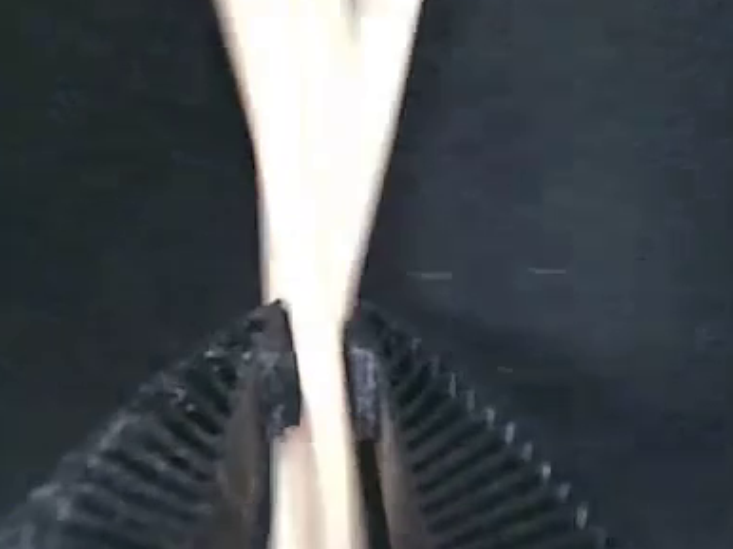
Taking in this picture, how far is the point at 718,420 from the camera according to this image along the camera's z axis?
134 millimetres

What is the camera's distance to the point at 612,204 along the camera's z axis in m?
0.125

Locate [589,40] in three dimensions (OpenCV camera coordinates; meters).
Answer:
(0.031, -0.033, 0.118)

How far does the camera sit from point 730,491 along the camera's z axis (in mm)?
138

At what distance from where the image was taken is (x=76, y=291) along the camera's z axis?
0.422ft

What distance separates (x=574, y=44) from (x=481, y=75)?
0.014m

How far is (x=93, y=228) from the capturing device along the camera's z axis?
0.126m

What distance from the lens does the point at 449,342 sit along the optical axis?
131mm

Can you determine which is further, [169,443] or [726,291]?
[726,291]

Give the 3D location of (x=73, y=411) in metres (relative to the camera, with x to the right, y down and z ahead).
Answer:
(-0.045, 0.021, 0.134)

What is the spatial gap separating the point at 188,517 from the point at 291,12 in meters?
0.064

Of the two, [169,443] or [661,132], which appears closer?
[169,443]

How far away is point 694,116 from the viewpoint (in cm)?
12.1

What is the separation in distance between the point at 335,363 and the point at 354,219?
0.069 ft

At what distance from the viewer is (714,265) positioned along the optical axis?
127 mm

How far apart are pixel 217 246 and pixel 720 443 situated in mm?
83

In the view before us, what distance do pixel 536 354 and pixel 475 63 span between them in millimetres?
45

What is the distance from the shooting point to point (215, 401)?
10.8 cm

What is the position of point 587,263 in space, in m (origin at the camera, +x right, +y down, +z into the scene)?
(0.033, -0.002, 0.127)

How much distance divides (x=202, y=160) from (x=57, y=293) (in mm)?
30
